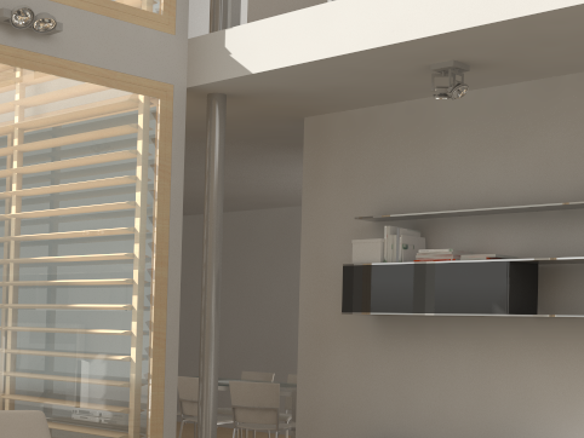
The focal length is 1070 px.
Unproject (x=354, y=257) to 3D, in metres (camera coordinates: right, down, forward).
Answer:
(0.38, 0.24, 6.63)

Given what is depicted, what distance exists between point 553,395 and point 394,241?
131 centimetres

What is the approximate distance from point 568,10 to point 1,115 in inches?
114

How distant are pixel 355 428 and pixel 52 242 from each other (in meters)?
2.33

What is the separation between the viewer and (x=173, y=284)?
254 inches

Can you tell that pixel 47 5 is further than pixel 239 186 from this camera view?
No

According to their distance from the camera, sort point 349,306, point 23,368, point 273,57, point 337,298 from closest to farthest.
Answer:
point 23,368 → point 273,57 → point 349,306 → point 337,298

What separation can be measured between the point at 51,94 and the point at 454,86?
2184 mm

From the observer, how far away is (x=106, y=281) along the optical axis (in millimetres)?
6101

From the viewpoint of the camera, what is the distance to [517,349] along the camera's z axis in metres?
6.09

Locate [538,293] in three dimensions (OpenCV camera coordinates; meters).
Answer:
(1.38, 0.42, 6.03)

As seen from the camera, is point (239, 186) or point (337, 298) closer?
point (337, 298)

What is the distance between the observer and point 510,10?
199 inches

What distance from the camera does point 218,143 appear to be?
6.71 metres

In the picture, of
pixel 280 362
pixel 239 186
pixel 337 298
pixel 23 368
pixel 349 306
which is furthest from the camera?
pixel 280 362

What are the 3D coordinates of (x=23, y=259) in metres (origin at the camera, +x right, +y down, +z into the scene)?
(-1.43, 0.22, 5.72)

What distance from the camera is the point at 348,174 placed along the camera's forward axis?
7.11 meters

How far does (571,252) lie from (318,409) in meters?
2.10

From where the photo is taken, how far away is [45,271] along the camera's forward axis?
5.82 meters

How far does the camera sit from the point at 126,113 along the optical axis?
6.28 m

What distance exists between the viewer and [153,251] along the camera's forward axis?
636cm

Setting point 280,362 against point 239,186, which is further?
point 280,362

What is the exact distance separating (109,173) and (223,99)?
0.98 m
